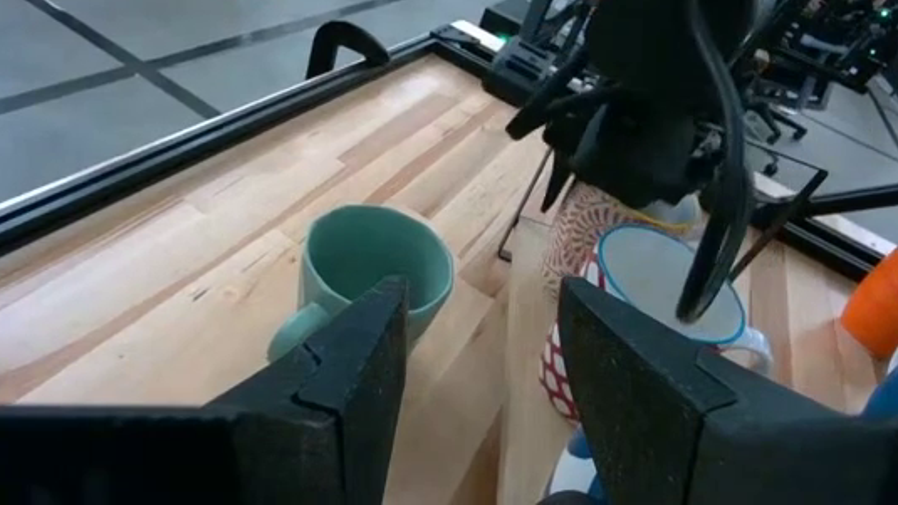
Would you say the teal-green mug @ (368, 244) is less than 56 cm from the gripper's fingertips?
yes
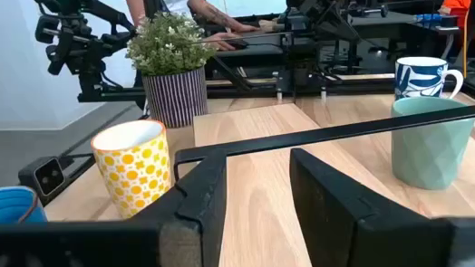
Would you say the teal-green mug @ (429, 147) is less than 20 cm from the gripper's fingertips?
no
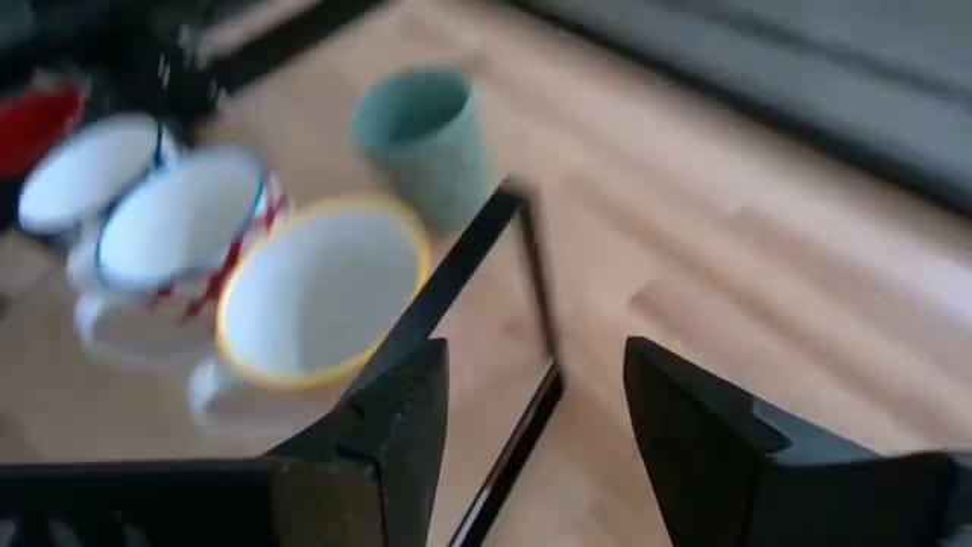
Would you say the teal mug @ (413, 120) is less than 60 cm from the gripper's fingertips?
yes
